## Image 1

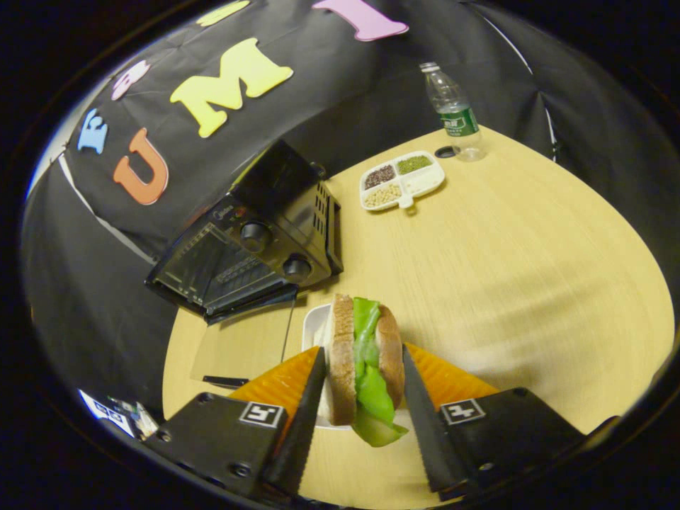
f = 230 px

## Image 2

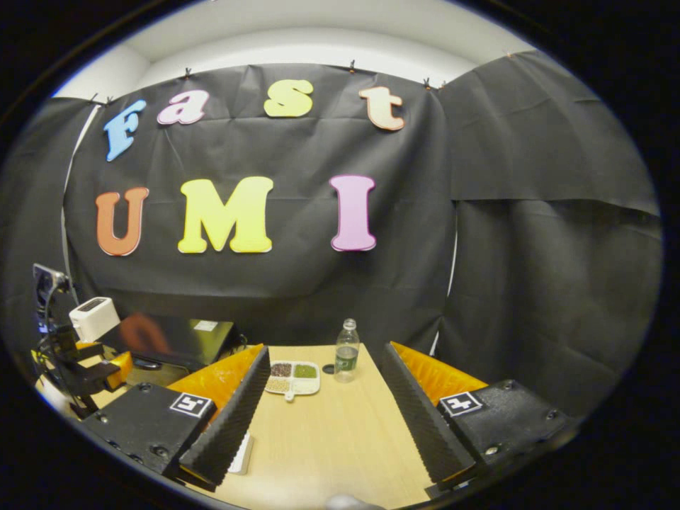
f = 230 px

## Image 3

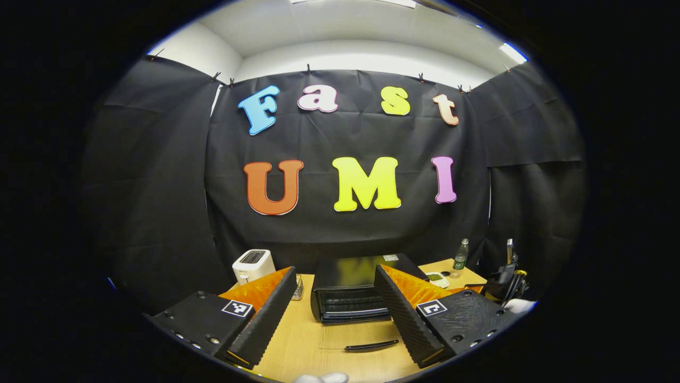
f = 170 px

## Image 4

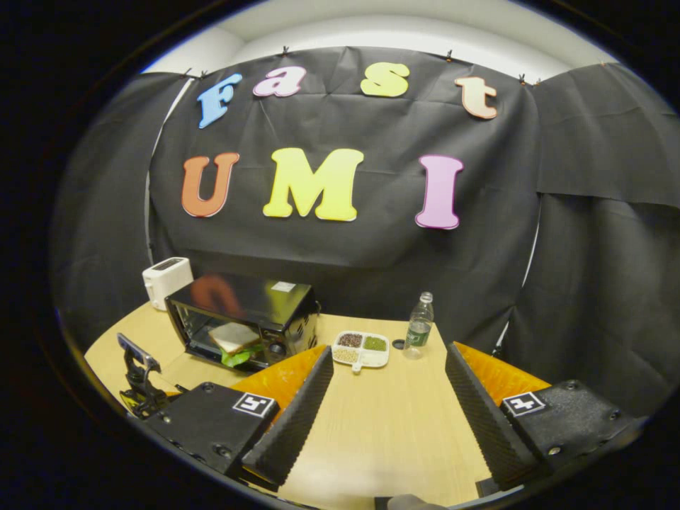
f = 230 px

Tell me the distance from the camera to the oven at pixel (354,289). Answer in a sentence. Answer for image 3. The z-distance from the camera to the oven at pixel (354,289) is 360 millimetres.
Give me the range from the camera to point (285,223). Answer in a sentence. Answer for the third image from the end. From the lens, point (285,223) is about 776 millimetres away.
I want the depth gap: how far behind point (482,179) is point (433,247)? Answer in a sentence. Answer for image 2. Seen from the camera, point (433,247) lies further off than point (482,179) by about 182 millimetres.
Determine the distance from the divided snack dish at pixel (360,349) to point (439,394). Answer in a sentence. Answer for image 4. Measured point to point, the divided snack dish at pixel (360,349) and point (439,394) are 258 millimetres apart.
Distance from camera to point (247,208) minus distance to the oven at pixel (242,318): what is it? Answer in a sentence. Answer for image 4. The distance from the camera to point (247,208) exceeds that to the oven at pixel (242,318) by 412 millimetres.
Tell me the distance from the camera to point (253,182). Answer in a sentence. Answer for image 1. From where the picture was taken, point (253,182) is about 245 millimetres away.
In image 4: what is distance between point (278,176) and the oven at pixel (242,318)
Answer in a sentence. Going straight from point (278,176) to the oven at pixel (242,318) covers 608 millimetres.
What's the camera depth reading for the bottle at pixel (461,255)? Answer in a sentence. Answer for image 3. The estimated depth of the bottle at pixel (461,255) from the camera is 514 millimetres.
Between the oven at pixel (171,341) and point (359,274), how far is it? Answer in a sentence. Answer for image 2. In the real scene, point (359,274) and the oven at pixel (171,341) are separated by 668 millimetres, point to point.
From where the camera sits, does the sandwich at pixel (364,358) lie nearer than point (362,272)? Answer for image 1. yes
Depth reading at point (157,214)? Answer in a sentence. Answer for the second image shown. Along the camera's viewing axis, point (157,214) is 636 millimetres out.
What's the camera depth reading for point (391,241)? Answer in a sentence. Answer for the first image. From the look of it, point (391,241) is 316 millimetres from the camera.
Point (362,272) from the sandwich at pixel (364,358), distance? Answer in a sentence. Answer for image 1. Measured in 3D, the distance from point (362,272) to the sandwich at pixel (364,358) is 201 millimetres.
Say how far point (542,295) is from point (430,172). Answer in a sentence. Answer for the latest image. Point (542,295) and point (430,172) sit about 687 millimetres from each other.
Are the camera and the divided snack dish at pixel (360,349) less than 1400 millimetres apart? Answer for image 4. yes
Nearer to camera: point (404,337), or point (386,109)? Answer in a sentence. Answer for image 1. Looking at point (404,337) and point (386,109), the camera sits closer to point (404,337).
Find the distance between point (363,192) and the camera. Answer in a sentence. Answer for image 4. The photo places point (363,192) at a depth of 786 millimetres.
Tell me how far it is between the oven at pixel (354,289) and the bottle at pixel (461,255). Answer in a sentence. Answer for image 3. The Euclidean distance from the oven at pixel (354,289) to the bottle at pixel (461,255) measures 486 millimetres.
